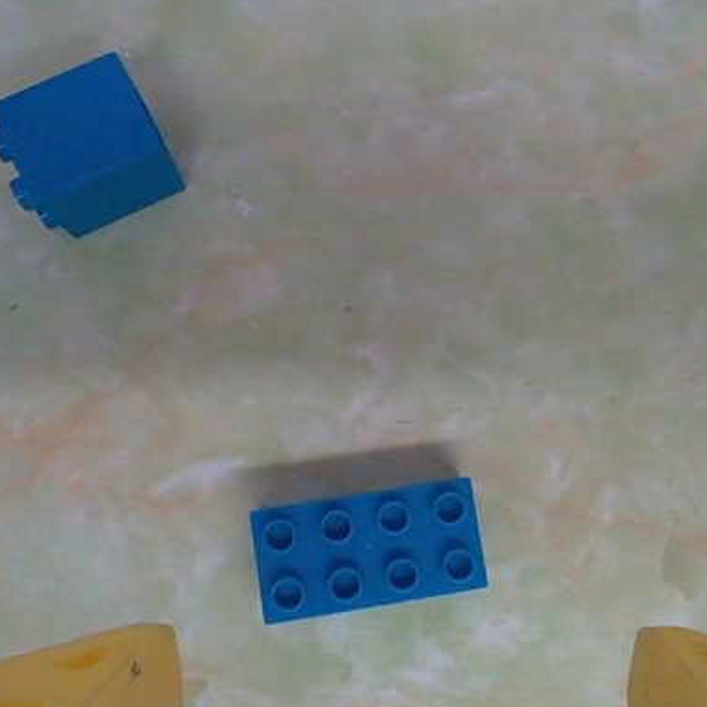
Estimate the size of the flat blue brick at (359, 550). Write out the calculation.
Physical size ≈ 6.3 cm
Endpoints: (258, 567), (478, 532)
Size in the image = √((478 - 258)² + (567 - 532)²) = 223 px
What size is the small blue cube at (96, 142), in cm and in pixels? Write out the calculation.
Physical size ≈ 4.3 cm
Endpoints: (12, 182), (151, 116)
Size in the image = √((151 - 12)² + (182 - 116)²) = 154 px
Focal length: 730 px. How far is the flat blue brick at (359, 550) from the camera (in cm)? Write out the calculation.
Depth = focal length × physical size / size in the image = 730 × 6.3 / 223 = 20.6 cm
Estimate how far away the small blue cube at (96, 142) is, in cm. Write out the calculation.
Depth = focal length × physical size / size in the image = 730 × 4.3 / 154 = 20.4 cm
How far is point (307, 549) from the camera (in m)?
0.205
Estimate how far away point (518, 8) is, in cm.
24.9
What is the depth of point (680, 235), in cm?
24.4
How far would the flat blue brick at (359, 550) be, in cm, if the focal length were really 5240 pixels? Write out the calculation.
Depth = focal length × physical size / size in the image = 5240 × 6.3 / 223 = 148.0 cm
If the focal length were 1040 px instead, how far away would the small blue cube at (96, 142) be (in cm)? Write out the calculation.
Depth = focal length × physical size / size in the image = 1040 × 4.3 / 154 = 29.0 cm
